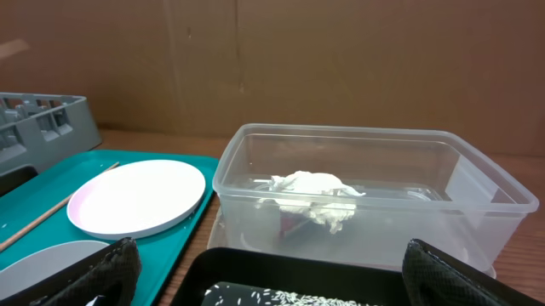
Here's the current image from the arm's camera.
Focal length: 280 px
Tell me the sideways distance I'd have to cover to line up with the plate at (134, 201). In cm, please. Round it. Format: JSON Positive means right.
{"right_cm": -20}

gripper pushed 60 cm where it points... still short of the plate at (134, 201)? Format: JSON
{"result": false}

